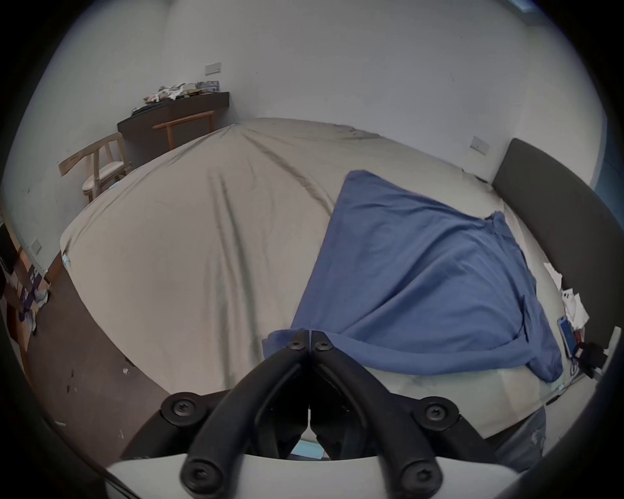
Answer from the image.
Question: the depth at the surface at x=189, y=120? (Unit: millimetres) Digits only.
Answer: 768

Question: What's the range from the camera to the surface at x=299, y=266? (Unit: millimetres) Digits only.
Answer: 254

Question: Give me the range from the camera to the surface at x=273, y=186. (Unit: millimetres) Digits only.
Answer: 398

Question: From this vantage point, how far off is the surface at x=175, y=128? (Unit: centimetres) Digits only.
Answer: 79.1

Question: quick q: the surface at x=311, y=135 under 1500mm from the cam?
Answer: Yep

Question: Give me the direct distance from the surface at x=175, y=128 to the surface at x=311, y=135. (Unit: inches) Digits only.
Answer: 34.9

